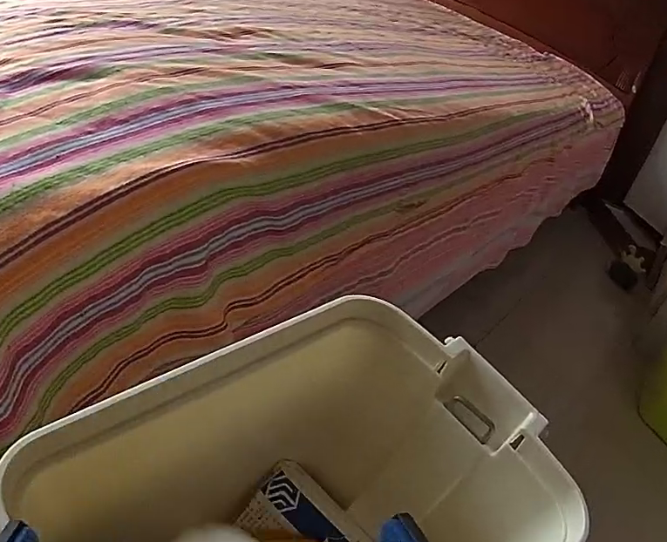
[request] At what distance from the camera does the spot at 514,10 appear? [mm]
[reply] 1755 millimetres.
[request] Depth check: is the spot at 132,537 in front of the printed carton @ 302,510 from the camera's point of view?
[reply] Yes.
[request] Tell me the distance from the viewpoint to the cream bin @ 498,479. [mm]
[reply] 246 millimetres.
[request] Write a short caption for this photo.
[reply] Cream plastic bin beside a striped bed
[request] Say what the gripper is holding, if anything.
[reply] It's unclear whether the gripper is holding anything, though a pale, blurry rounded shape shows between its blue tips at the bottom edge.
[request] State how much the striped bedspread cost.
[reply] The photo can't show what the bedspread cost, so I can't tell.
